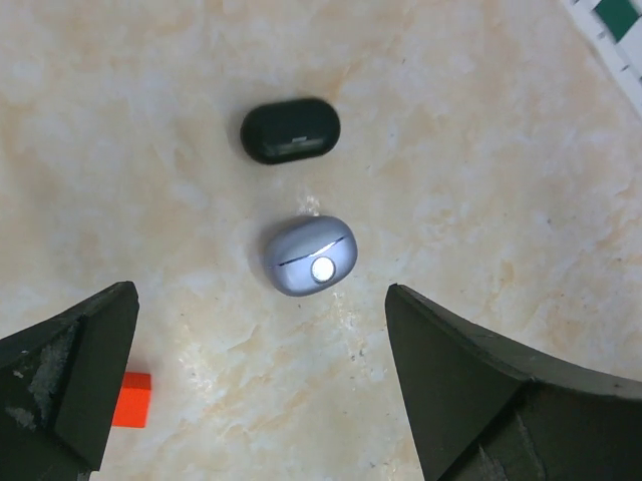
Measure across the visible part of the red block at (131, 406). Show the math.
Physical size ≈ 3.3 cm
Endpoints: (128, 427), (138, 371)
Size in the image = √((138 − 128)² + (427 − 371)²) = 57 px
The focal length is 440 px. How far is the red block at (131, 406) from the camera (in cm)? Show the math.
Depth = focal length × physical size / size in the image = 440 × 3.3 / 57 = 25.5 cm
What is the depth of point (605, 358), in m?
0.374
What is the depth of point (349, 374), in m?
0.319
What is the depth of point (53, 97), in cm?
26.2
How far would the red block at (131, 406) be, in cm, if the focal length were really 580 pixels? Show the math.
Depth = focal length × physical size / size in the image = 580 × 3.3 / 57 = 33.6 cm
